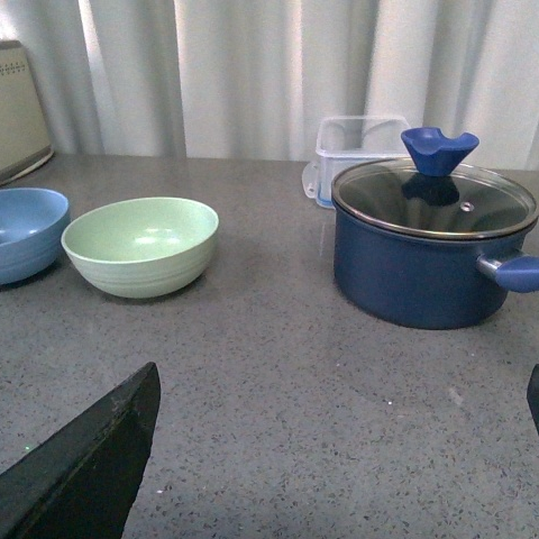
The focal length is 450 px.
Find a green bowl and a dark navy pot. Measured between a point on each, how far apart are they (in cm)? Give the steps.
Green bowl: pixel (140, 240), depth ≈ 45.7 cm
Dark navy pot: pixel (432, 258), depth ≈ 32.7 cm
Gap across the image ≈ 26.1 cm
Depth gap = 45.7 - 32.7 = 13.0 cm
Total distance = √(gap across the image² + depth gap²) = √(26.1² + 13.0²) = 29.2 cm
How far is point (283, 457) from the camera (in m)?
0.261
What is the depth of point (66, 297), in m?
0.403
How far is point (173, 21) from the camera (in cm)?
67.8
